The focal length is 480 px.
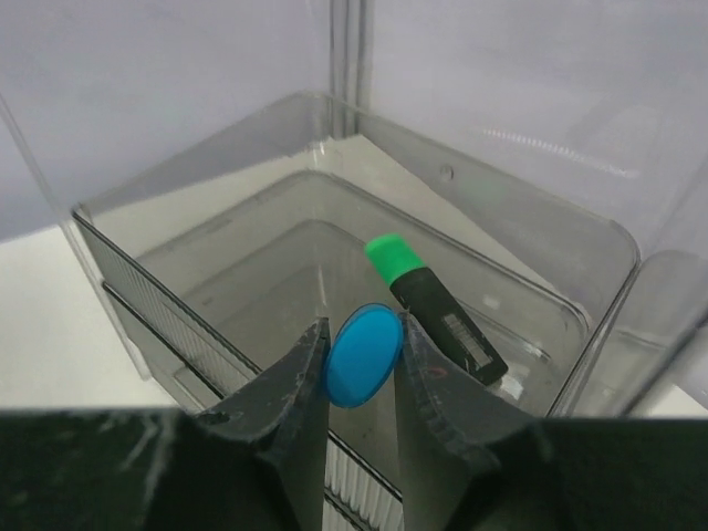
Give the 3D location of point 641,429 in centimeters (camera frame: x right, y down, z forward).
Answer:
(2.0, 1.2, 3.2)

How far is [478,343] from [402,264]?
0.201ft

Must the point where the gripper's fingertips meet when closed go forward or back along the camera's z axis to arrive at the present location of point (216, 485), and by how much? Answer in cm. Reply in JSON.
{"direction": "back", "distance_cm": 11.0}

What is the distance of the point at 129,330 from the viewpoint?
0.948 ft

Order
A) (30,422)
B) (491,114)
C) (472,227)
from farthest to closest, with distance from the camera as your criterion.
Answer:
(491,114), (472,227), (30,422)

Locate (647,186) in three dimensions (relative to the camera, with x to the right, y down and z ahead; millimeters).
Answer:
(212, -57, 336)

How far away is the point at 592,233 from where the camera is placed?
0.239 meters

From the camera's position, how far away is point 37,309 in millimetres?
400

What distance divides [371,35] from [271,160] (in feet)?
0.989

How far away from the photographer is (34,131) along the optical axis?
22.3cm

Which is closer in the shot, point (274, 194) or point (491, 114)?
point (274, 194)

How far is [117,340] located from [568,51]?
1.345 feet

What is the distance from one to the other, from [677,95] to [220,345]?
1.025 ft

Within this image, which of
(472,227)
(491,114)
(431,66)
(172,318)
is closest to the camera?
(172,318)

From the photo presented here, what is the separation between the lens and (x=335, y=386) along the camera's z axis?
0.109 m

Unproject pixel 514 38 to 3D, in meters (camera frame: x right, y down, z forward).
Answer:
(0.131, -0.185, 0.384)

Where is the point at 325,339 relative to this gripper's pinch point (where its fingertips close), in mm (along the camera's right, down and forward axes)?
(-10, -1, -28)

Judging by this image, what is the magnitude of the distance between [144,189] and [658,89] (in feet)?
1.070

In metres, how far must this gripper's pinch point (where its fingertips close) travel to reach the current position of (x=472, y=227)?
0.169

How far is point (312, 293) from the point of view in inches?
15.18

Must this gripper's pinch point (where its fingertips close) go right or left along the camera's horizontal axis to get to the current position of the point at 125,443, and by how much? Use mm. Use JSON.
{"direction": "left", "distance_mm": 19}

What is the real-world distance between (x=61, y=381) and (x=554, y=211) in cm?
35.5

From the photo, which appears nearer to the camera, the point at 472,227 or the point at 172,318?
the point at 172,318

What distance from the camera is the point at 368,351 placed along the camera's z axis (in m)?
0.115

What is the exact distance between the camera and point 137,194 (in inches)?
10.53

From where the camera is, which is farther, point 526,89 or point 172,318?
point 526,89

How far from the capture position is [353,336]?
117mm
